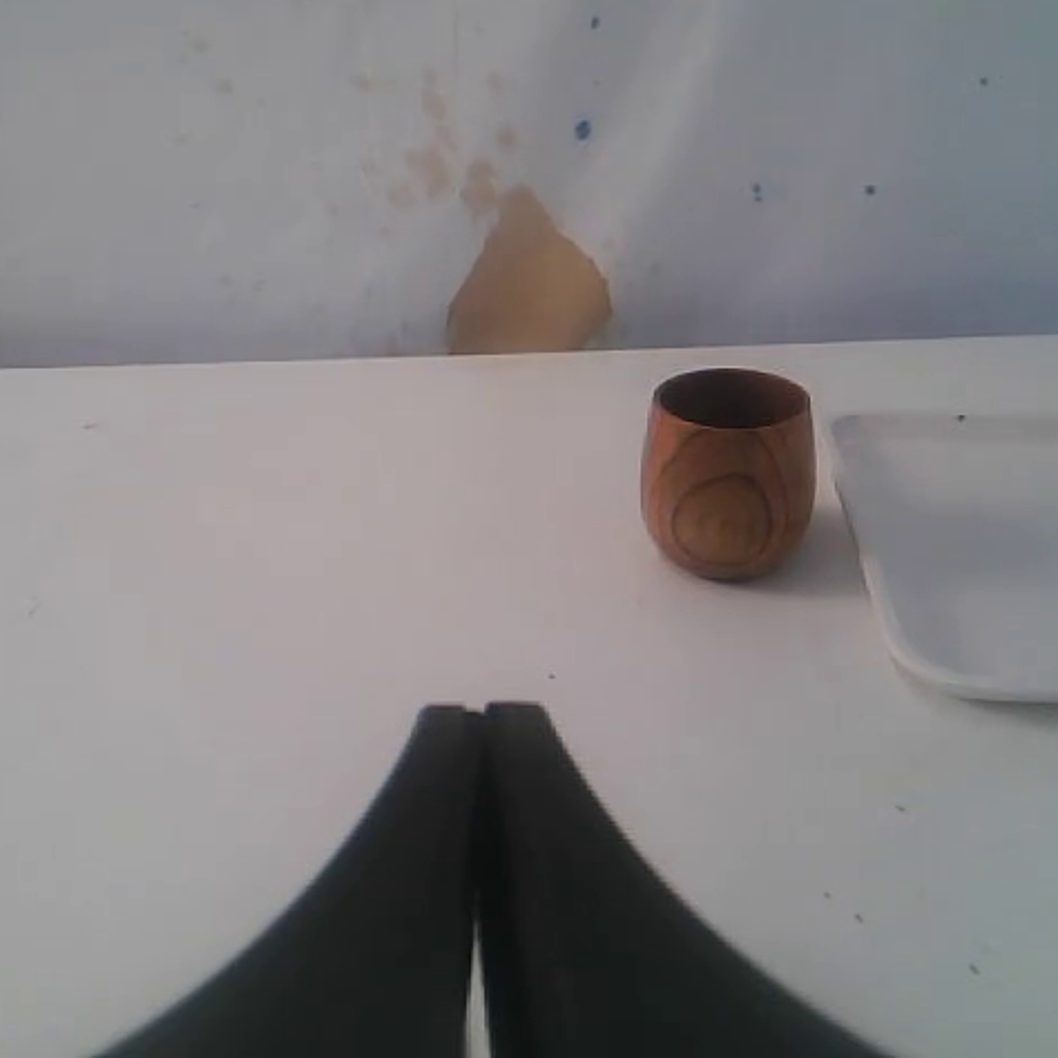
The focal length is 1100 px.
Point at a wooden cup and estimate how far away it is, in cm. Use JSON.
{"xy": [728, 469], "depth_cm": 45.3}
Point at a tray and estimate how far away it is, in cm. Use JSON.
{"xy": [1025, 547], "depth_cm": 49.0}
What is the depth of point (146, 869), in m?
0.348
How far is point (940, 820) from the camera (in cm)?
35.2
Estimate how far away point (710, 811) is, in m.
0.360
